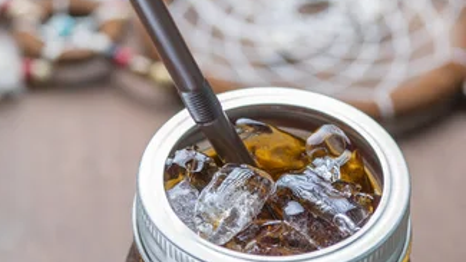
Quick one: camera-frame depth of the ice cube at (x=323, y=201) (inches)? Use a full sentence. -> The distance between the lens and the ice cube at (x=323, y=201) is 18.8 inches.
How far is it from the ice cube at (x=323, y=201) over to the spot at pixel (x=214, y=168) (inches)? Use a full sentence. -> The distance from the ice cube at (x=323, y=201) to the spot at pixel (x=214, y=168) is 1.3 inches.
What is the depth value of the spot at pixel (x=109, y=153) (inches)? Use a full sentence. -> From the look of it, the spot at pixel (x=109, y=153) is 26.3 inches from the camera.
